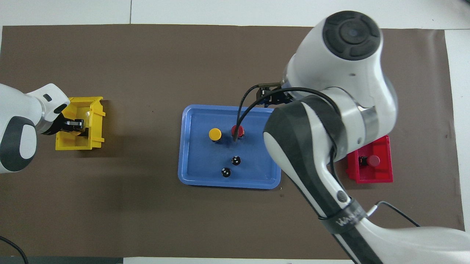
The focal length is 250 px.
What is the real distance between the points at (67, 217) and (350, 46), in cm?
94.0
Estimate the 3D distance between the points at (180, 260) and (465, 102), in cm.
110.5
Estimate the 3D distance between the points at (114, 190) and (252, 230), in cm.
47.5
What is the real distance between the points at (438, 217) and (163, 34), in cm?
110.9
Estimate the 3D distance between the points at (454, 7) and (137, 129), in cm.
121.3
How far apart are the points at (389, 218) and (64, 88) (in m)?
1.185
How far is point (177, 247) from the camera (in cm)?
81.4
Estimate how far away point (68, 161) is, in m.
0.844
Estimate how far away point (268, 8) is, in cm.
91.0
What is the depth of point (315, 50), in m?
0.298
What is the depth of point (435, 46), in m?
0.886
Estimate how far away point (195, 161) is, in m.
0.844
